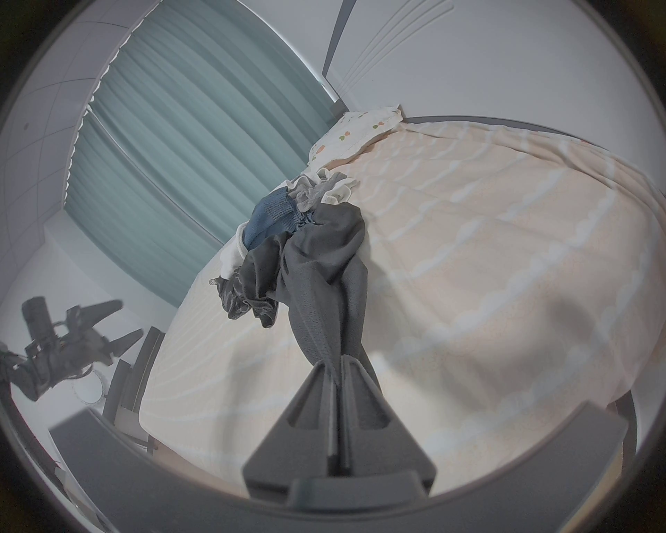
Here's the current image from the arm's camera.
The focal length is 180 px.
Between the spot at pixel (312, 114) and the spot at pixel (265, 192), the one that comes first in depth is the spot at pixel (312, 114).
Between the spot at pixel (210, 357) and the spot at pixel (385, 247), the one that comes first in depth is the spot at pixel (385, 247).
Between the spot at pixel (204, 167) and the spot at pixel (263, 276), the one that comes first in depth is the spot at pixel (263, 276).
From the viewpoint of this photo, the spot at pixel (483, 196) is 7.0 inches away.
The 3D distance between the spot at pixel (385, 247) and the spot at pixel (312, 114) comes to 61.3 inches.
